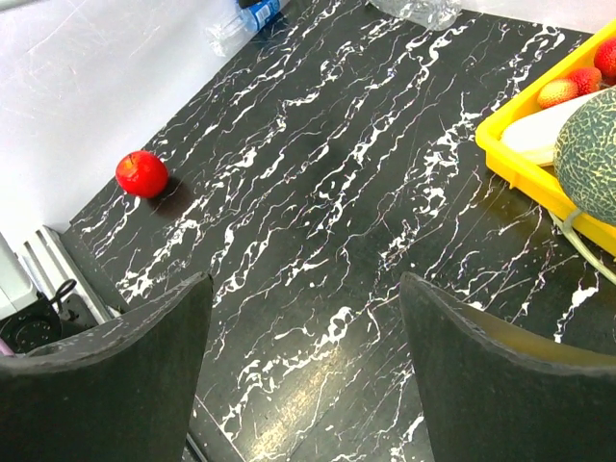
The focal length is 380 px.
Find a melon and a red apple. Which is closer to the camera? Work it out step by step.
Melon: pixel (584, 149), depth ≈ 28.5 cm
Red apple: pixel (141, 175), depth ≈ 60.4 cm
Depths: 28.5 < 60.4
Answer: melon
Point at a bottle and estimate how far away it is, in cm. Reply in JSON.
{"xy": [435, 14], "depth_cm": 61.5}
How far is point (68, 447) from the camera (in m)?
0.064
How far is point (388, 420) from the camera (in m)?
0.381
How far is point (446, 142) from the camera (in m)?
0.507
